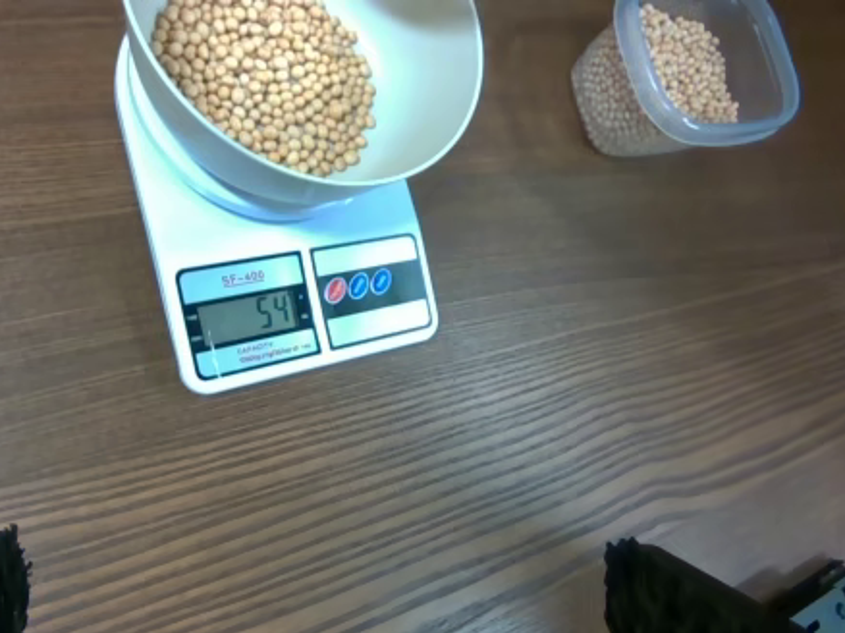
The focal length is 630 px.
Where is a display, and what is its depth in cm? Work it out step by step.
Location: (249, 317)
Opposite edges: (204, 326), (295, 308)
Apparent size = sqrt((295 - 204)**2 + (326 - 308)**2) = 93 px
Physical size ~ 4.8 cm
Distance = focal length * physical size / apparent size = 630 * 4.8 / 93 = 32.5 cm
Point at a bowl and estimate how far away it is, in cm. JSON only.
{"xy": [421, 45], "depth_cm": 32.1}
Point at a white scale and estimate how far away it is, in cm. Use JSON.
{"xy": [298, 296], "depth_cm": 32.8}
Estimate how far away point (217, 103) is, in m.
0.286
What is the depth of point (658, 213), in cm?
48.0
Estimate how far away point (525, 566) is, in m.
0.377
